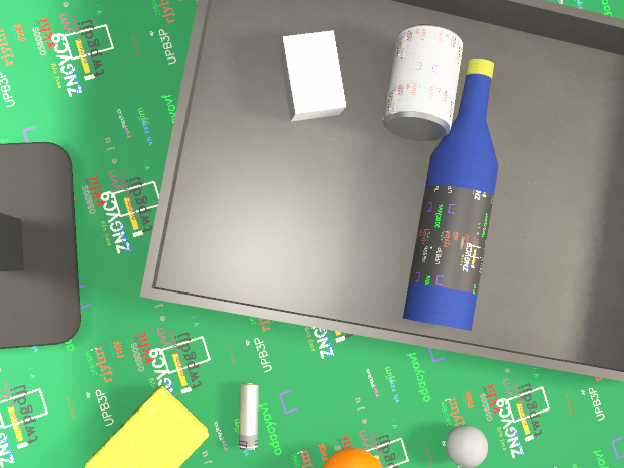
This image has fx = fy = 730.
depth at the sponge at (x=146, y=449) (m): 0.770
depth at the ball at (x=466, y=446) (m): 0.811
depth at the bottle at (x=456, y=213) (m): 0.790
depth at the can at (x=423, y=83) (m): 0.784
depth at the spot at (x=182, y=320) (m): 0.816
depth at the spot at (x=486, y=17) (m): 0.871
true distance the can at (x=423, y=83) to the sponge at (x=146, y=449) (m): 0.486
